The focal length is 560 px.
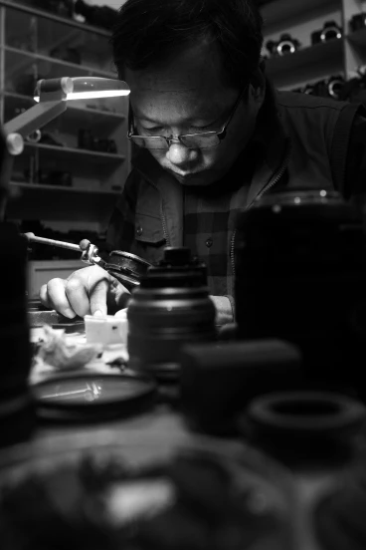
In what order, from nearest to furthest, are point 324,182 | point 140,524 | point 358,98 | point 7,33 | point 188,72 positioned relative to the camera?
1. point 140,524
2. point 188,72
3. point 324,182
4. point 358,98
5. point 7,33

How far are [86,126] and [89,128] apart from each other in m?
0.03

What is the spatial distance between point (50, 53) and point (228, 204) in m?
2.87

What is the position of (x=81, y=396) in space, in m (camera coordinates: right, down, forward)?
(-0.09, 0.11, 0.52)

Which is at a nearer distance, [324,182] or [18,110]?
[324,182]

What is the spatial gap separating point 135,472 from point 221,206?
4.16ft

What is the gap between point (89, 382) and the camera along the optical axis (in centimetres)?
56

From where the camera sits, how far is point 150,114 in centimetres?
127

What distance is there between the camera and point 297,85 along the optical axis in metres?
3.48

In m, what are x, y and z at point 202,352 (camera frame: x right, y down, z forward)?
(0.01, 0.06, 0.43)

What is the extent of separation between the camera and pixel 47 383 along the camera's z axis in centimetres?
53

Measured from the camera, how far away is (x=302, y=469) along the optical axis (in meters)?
0.37

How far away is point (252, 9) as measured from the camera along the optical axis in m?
1.37

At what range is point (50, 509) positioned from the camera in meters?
0.24

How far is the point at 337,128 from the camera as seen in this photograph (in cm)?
148

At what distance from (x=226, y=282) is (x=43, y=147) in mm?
2518

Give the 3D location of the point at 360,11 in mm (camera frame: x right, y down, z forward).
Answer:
(1009, -1495, 3107)

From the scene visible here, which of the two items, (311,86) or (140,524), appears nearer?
(140,524)

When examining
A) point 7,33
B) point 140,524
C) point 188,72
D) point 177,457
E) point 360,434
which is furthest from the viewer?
point 7,33

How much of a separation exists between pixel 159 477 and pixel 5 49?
355cm

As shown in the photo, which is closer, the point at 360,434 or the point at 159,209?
the point at 360,434

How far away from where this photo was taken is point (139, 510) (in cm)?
27

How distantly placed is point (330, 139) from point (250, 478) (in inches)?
52.9
